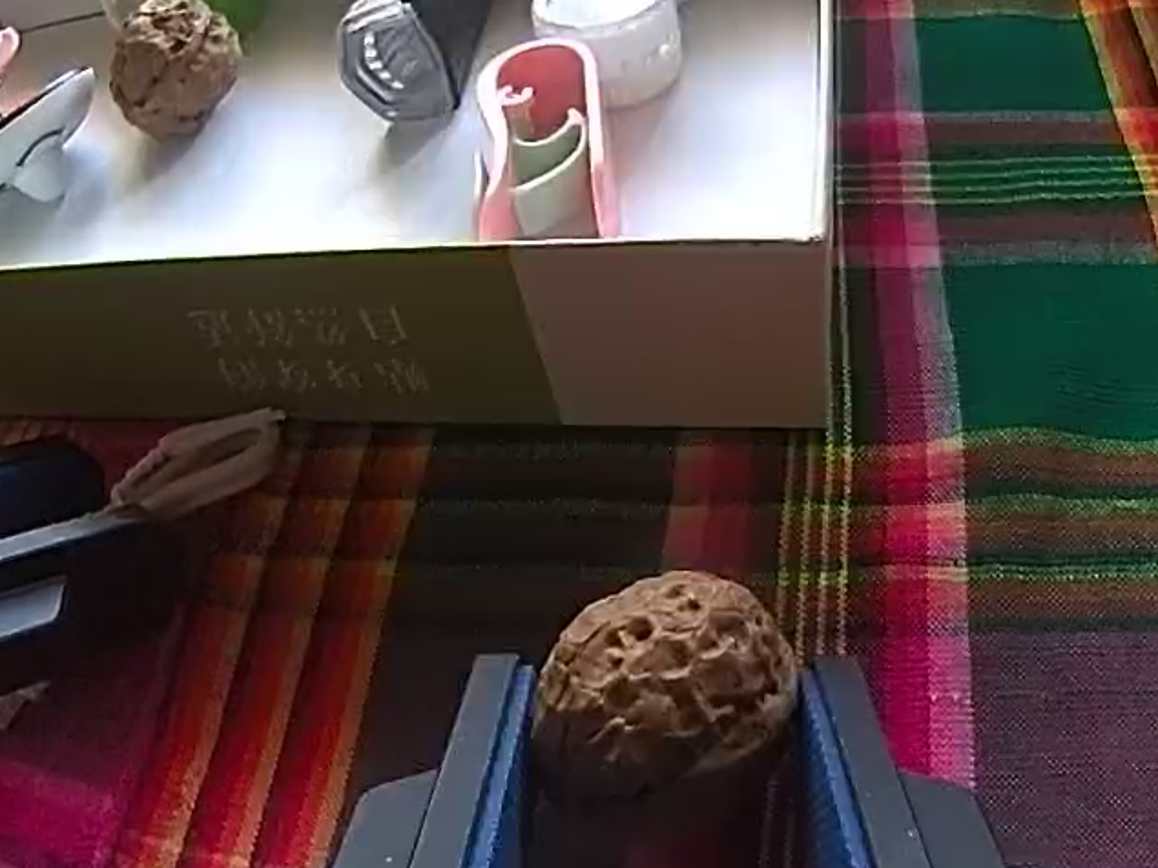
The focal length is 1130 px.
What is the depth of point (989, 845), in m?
0.09
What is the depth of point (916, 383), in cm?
15.8
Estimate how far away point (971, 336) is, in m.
0.16
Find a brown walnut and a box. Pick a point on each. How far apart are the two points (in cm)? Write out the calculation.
Brown walnut: pixel (664, 710), depth ≈ 10.6 cm
Box: pixel (227, 354), depth ≈ 15.5 cm
Difference across the image ≈ 7.3 cm
Depth difference = 15.5 - 10.6 = 4.9 cm
Total distance = √(difference across the image² + depth difference²) = √(7.3² + 4.9²) = 8.8 cm
